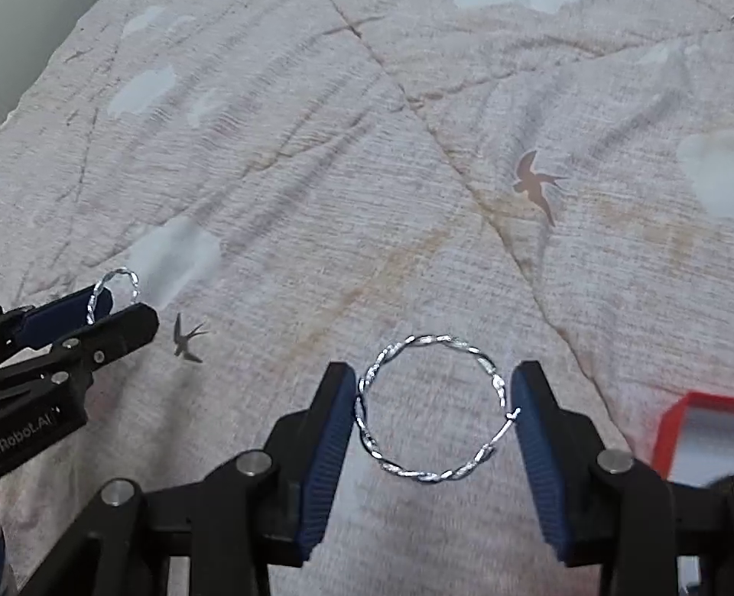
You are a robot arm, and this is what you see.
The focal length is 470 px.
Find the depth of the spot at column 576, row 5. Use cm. 30.0
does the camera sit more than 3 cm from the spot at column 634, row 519 Yes.
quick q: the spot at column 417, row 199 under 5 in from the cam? No.
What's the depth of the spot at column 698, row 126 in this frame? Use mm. 213
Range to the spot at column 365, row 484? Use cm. 19.0
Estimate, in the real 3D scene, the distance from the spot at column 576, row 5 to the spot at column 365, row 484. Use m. 0.375
